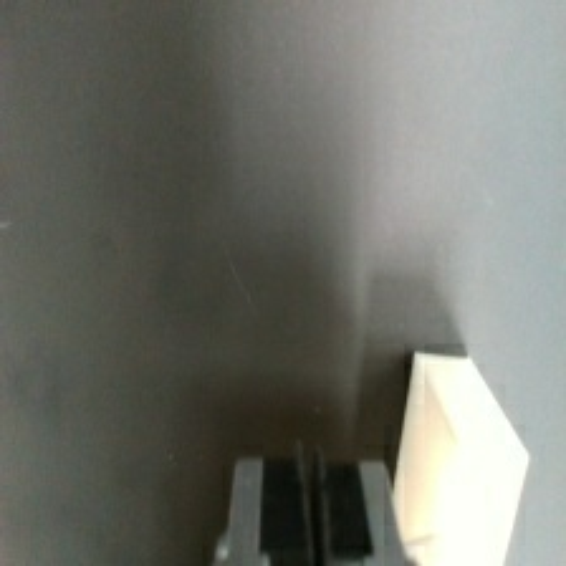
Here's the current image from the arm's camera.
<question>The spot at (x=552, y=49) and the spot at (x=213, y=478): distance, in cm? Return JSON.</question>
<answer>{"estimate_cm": 12.9}</answer>
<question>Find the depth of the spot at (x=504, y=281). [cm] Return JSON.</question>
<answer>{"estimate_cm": 13.3}</answer>
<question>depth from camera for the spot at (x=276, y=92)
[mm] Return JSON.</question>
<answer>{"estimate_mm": 110}</answer>
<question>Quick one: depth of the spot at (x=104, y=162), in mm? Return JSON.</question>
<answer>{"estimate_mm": 108}</answer>
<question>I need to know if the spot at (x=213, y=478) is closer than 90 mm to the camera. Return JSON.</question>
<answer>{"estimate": false}</answer>
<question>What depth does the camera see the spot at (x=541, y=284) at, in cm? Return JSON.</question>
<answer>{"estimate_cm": 13.6}</answer>
